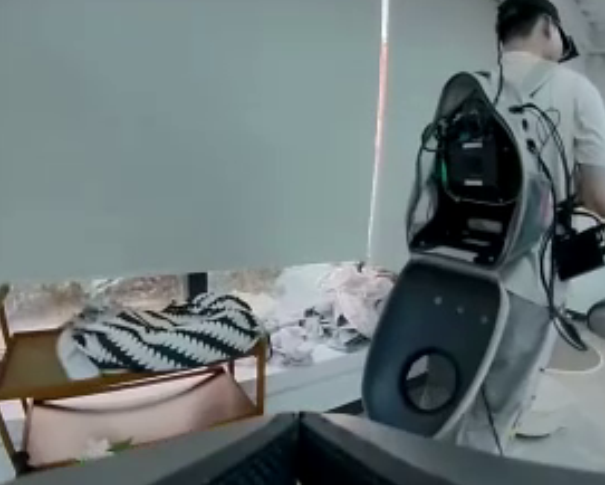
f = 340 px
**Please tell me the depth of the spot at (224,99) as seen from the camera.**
Approx. 112.4cm

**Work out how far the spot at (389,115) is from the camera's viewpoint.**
Approx. 153.2cm

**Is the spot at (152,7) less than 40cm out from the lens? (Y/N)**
N

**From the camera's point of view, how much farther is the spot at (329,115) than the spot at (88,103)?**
Approx. 46.2cm

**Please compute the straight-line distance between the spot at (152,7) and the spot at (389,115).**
Approx. 109.8cm

